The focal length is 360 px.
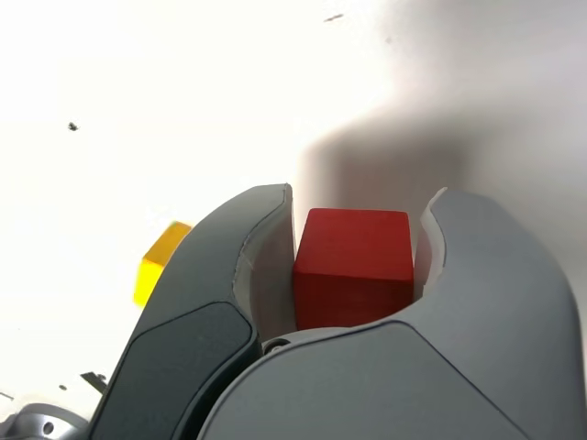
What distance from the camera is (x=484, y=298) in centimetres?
6.5

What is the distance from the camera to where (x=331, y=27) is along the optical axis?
0.157m

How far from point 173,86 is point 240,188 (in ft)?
0.210

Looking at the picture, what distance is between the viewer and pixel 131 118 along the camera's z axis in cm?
19.7

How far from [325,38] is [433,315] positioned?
138mm

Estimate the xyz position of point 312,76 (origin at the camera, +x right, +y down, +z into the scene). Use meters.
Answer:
(0.010, -0.068, 0.169)

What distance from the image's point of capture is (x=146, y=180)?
0.217 m

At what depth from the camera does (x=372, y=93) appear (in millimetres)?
168

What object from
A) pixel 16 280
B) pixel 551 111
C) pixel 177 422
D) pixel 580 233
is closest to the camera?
pixel 177 422

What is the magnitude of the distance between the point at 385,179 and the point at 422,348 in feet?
0.463

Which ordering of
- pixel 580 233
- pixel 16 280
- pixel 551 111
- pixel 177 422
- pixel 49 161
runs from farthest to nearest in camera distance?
pixel 16 280 → pixel 49 161 → pixel 580 233 → pixel 551 111 → pixel 177 422

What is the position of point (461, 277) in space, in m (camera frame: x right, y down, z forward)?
(0.034, 0.011, 0.070)

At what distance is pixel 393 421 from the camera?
4.9 centimetres

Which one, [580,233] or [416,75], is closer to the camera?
[416,75]

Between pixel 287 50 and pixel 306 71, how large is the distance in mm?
13

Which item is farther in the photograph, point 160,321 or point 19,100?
point 19,100

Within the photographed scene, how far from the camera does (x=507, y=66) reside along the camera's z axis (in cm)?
15.3

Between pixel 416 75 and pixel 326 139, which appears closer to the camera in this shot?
pixel 416 75

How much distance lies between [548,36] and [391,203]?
97 millimetres

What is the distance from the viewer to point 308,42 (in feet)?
0.530

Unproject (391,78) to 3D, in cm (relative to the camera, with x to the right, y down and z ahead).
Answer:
(4.6, -6.5, 16.3)

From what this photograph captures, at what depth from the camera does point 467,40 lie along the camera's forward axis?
0.493ft

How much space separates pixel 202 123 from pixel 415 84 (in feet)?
0.357
